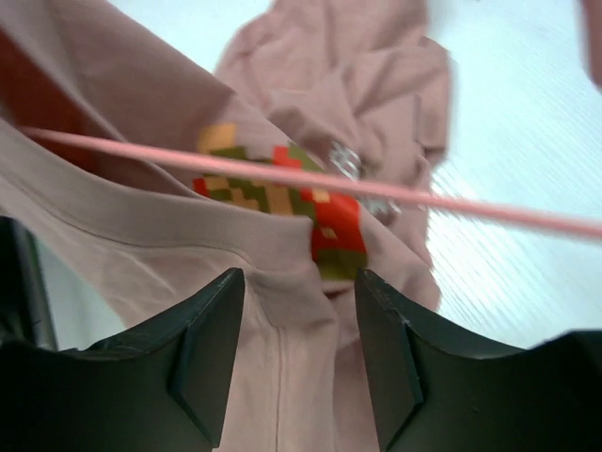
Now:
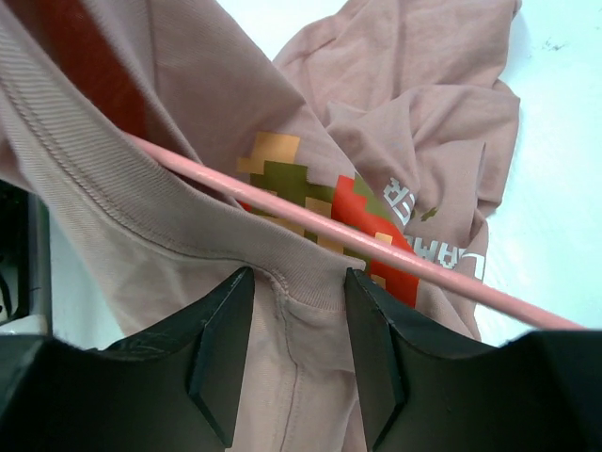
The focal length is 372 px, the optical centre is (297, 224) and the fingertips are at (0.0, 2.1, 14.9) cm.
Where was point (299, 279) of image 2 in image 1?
[259, 250]
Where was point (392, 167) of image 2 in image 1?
[333, 133]
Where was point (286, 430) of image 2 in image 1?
[280, 383]
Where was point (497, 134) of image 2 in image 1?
[430, 85]
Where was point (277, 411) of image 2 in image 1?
[268, 369]
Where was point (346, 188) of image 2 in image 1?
[282, 155]
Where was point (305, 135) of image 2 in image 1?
[239, 120]
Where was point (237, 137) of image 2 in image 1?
[179, 134]
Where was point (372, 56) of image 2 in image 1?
[306, 42]
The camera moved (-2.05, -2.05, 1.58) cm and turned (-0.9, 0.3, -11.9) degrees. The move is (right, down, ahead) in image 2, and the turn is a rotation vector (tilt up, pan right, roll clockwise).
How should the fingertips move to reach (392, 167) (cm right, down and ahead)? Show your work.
In image 1: (333, 133)
Lens distortion: small
Corrected for the turn = (333, 133) rotated by (0.9, -0.3, 11.9) degrees = (350, 136)
Shift in x = 350 - 392 = -42 px
Pixels from centre = 350 - 297 = 53 px
Depth = (focal length * move right - pixels from centre * move ahead) / shift = (372 * (-2.05) - 53 * 1.58) / (-42) = (-762.6 - 83.74) / (-42) = -846.34 / (-42) = 20.2 cm
Right of the camera = (x - centre x) * depth / focal length = (392 - 297) * 20.2 / 372 = 5.2 cm
Down from the camera = (y - centre y) * depth / focal length = (167 - 224) * 20.2 / 372 = -3.1 cm
From the fingertips = (right, down, depth) - fingertips = (5.2, -3.1, 20.2) - (0.0, 2.1, 14.9) = (5.2, -5.2, 5.3) cm
Is that point where the fingertips would close? no
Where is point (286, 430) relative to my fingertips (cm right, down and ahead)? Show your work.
In image 1: (280, 383)
Lens distortion: small
Corrected for the turn = (280, 383) rotated by (0.9, -0.3, 11.9) degrees = (247, 369)
Shift in y = 369 - 430 = -61 px
Pixels from centre = 369 - 224 = 145 px
Depth = (focal length * move down - pixels from centre * move ahead) / shift = (372 * (-2.05) - 145 * 1.58) / (-61) = (-762.6 - 229.1) / (-61) = -991.7 / (-61) = 16.3 cm
Right of the camera = (x - centre x) * depth / focal length = (286 - 297) * 16.3 / 372 = -0.5 cm
Down from the camera = (y - centre y) * depth / focal length = (430 - 224) * 16.3 / 372 = 9.0 cm
From the fingertips = (right, down, depth) - fingertips = (-0.5, 9.0, 16.3) - (0.0, 2.1, 14.9) = (-0.5, 6.9, 1.4) cm
Is that point where the fingertips would close? no
